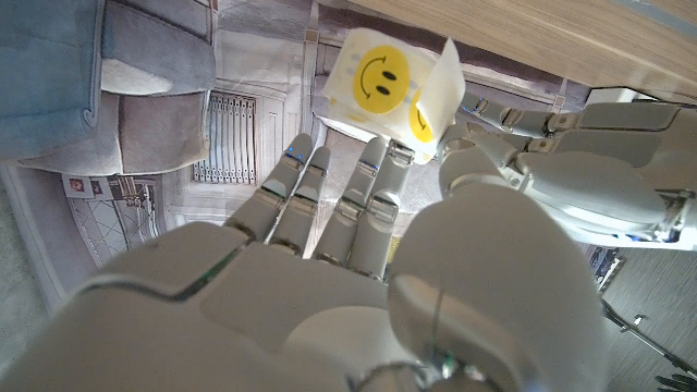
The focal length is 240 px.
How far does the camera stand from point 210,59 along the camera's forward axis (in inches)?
19.12

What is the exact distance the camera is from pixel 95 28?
0.43 m

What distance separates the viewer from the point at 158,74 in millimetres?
472

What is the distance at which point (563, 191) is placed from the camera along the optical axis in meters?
0.13

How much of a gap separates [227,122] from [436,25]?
464mm

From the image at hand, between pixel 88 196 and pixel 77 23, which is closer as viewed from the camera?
pixel 77 23

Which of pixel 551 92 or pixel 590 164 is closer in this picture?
pixel 590 164

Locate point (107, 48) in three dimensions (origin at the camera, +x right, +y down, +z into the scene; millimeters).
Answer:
(-446, -262, 439)

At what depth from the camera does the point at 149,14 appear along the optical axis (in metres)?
0.43

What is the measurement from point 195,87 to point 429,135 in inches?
22.07

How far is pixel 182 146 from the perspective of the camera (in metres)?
0.54

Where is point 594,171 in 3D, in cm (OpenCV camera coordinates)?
(12.5, -1.6, 12.5)

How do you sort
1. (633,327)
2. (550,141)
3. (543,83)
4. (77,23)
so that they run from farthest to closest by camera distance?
(633,327) → (543,83) → (77,23) → (550,141)

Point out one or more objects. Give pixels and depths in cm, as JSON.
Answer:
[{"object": "yellow sticker", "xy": [419, 118], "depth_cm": 11.8}, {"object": "white sticker roll", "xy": [380, 74], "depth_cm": 12.0}]

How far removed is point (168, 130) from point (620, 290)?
2349 millimetres

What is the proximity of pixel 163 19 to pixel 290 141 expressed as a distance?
0.29 m

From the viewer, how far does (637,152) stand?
0.15 m

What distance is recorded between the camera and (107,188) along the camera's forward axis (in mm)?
536
